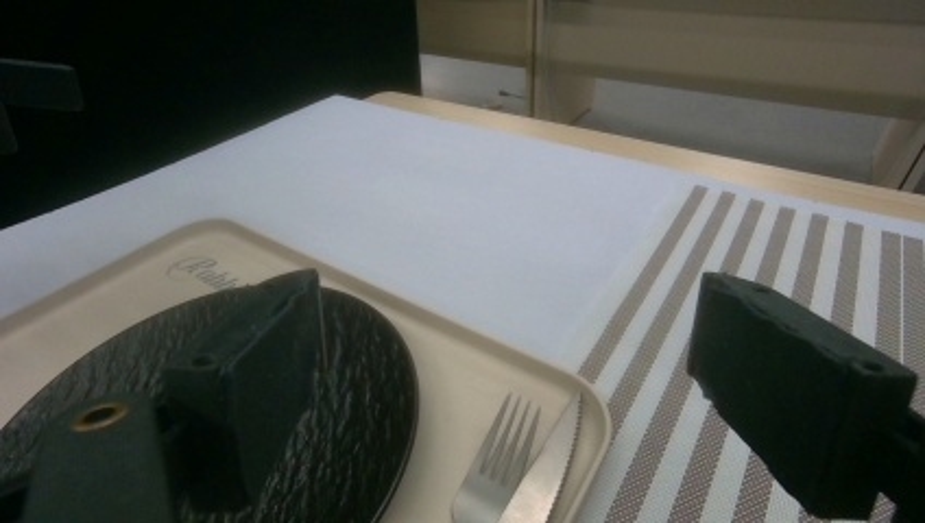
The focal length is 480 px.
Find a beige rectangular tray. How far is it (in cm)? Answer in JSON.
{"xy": [210, 256], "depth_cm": 37.9}
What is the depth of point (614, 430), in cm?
24.0
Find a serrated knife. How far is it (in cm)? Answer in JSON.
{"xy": [544, 484], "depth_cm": 21.4}
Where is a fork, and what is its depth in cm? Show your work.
Location: (498, 463)
Opposite edges: (478, 455), (521, 476)
Size in pixels = √((521 − 478)² + (476 − 455)²) = 48 px
Real size ≈ 2.2 cm
Depth = focal length × real size / size in pixels = 480 × 2.2 / 48 = 22.0 cm
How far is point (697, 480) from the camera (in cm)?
21.6
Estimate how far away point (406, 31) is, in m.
1.325
